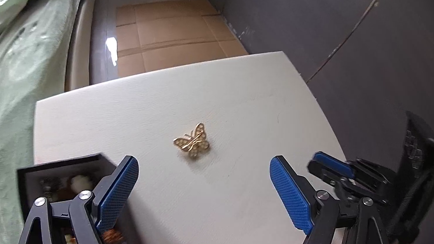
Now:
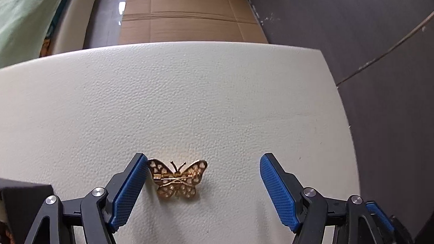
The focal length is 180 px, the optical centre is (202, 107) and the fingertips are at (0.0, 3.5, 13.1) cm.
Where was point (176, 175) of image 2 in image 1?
[191, 139]
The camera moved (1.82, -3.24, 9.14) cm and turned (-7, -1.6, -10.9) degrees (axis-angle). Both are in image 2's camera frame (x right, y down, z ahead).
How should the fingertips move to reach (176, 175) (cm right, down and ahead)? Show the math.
Match in image 1: (191, 139)
Lens distortion: too large to triangulate
Depth ≈ 11.8 cm
Right of the camera ≈ -1.8 cm
Down from the camera ≈ 4.7 cm
Offset = (right, down, depth) − fingertips = (-1.8, 4.7, 11.8) − (0.0, 3.5, 13.1) = (-1.8, 1.2, -1.3) cm
Would the fingertips close on that exact spot? yes
